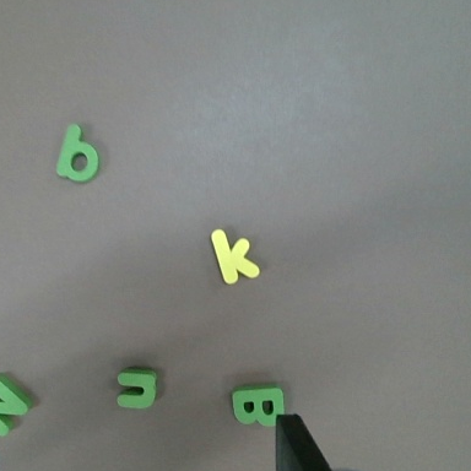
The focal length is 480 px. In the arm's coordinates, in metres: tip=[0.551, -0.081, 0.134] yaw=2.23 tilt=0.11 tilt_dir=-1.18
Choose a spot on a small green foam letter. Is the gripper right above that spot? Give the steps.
Small green foam letter: at (139, 380)
Spot straight below the gripper: (171, 325)
Gap right in the image ~ -0.021 m
Gap up in the image ~ -0.033 m
Image right, in the arm's axes = (cos(yaw), sin(yaw)) = (cos(2.23), sin(2.23)) = (-0.612, 0.790)
Image up, in the arm's axes = (-sin(yaw), cos(yaw)) = (-0.790, -0.612)
Move = gap right * image right + gap up * image up = -0.021 * (-0.612, 0.790) + (-0.033) * (-0.790, -0.612) = (0.039, 0.004) m
Goal = tip + move = (0.551, -0.081) + (0.039, 0.004) = (0.590, -0.077) m
Distance to move = sqrt(0.039**2 + 0.004**2) = 0.039 m
Lined up (within 0.02 m)? 0.039 >= 0.02, so no
